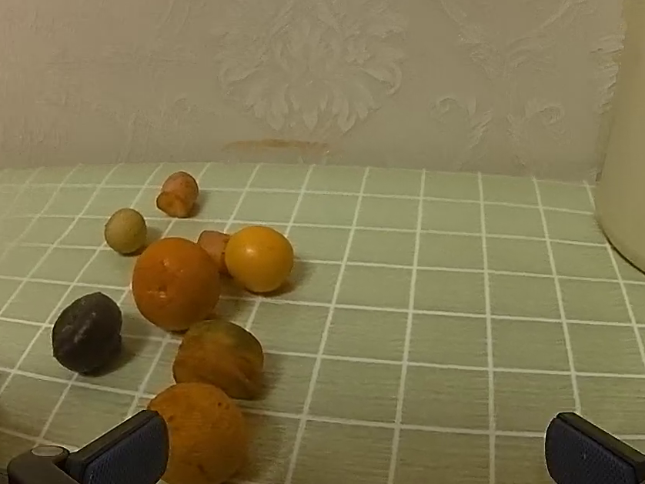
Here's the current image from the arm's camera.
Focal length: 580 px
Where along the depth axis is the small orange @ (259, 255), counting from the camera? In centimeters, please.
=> 27.6 centimeters
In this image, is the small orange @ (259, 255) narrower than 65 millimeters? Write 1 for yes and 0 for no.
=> 1
